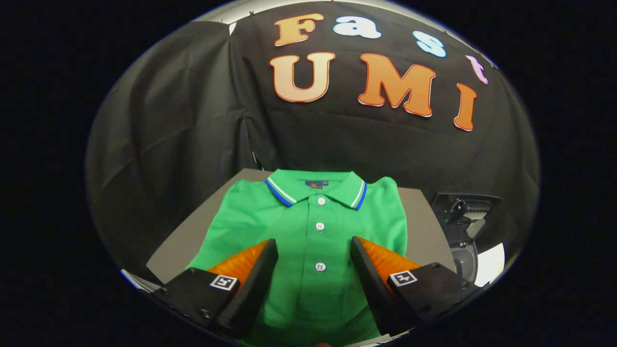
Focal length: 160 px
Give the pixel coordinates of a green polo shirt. (308,231)
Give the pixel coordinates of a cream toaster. No cream toaster in view.
